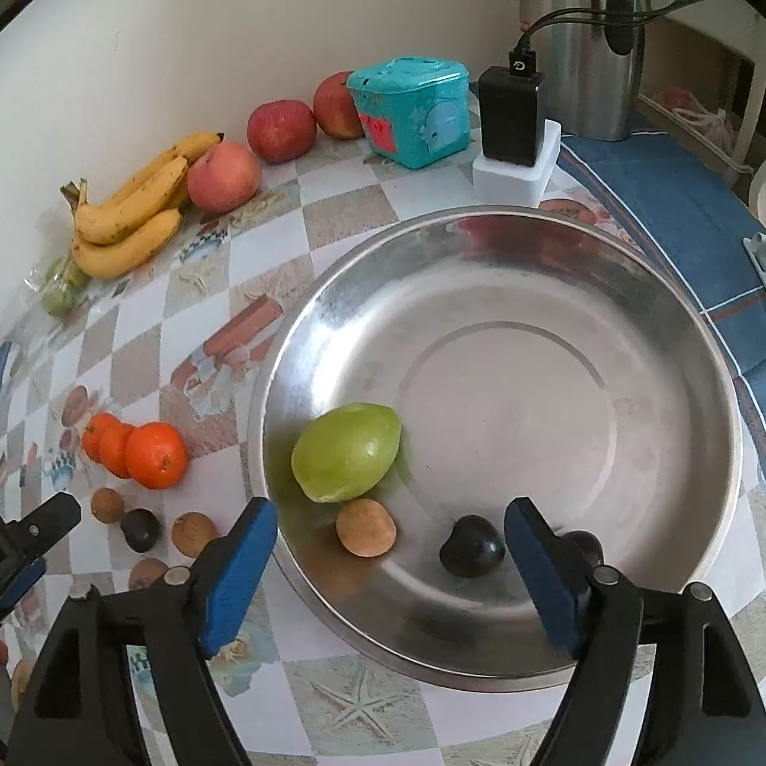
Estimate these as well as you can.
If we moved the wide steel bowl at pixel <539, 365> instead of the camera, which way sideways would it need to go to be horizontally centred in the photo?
left

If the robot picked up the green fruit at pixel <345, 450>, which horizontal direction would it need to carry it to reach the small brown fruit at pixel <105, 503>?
left

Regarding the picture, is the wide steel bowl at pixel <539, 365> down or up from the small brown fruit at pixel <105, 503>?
up

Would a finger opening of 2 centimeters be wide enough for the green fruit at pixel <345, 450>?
no

